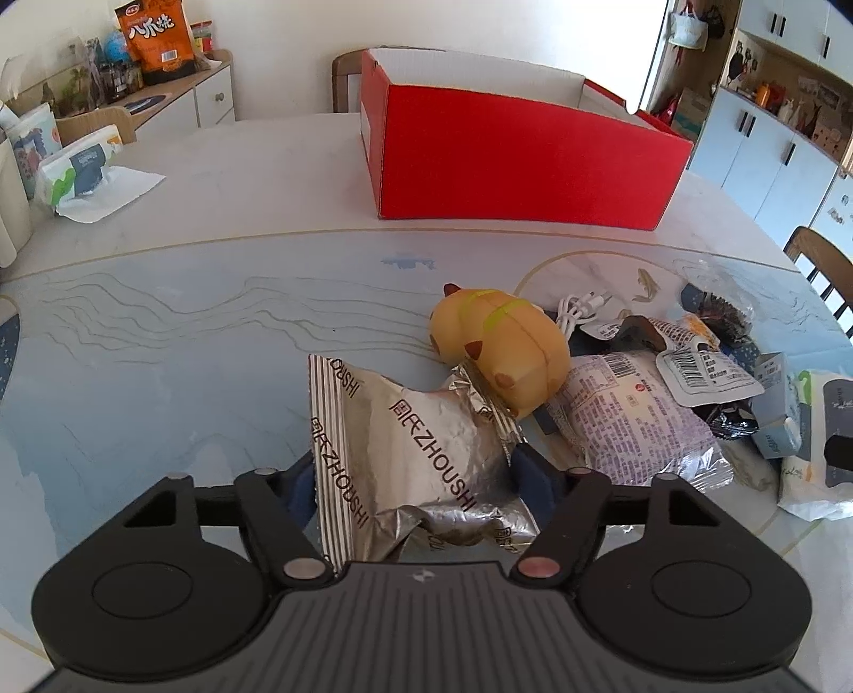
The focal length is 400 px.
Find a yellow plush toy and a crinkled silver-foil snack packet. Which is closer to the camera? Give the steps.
Yellow plush toy: pixel (513, 343), depth ≈ 16.3 cm
Crinkled silver-foil snack packet: pixel (401, 458), depth ≈ 12.6 cm
Comparison: 12.6 < 16.3
Answer: crinkled silver-foil snack packet
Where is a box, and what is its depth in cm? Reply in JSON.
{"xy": [466, 136], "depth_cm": 24.7}
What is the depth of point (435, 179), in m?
0.27
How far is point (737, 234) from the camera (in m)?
0.41
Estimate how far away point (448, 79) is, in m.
0.38
